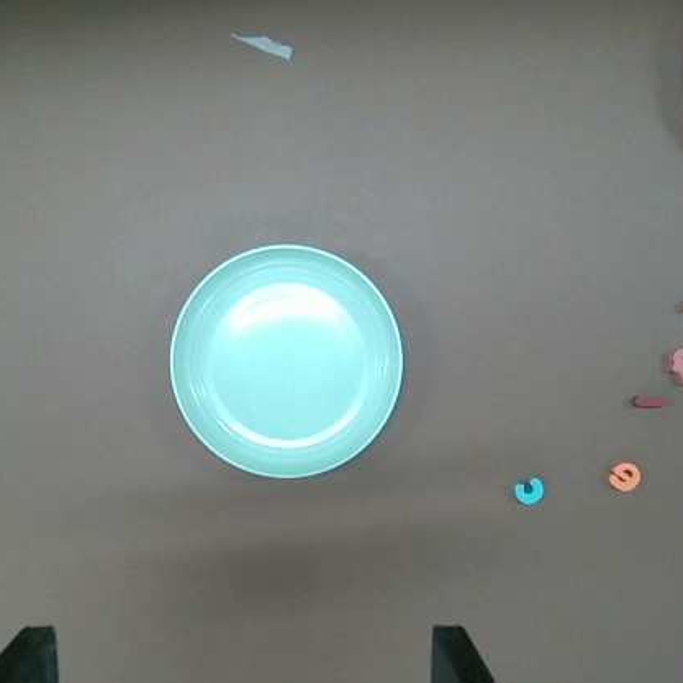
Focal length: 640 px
How big is the sideways gap from the hand to the green plate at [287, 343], and which way, in inches? -> 0.4 in right
What vertical offset, in the gripper frame, lies between the green plate and the gripper's approach axis, in inches? -> 3.0 in up
How far in front of the end effector tip, along its axis, is the green plate, in inches? -> about 15.6 in
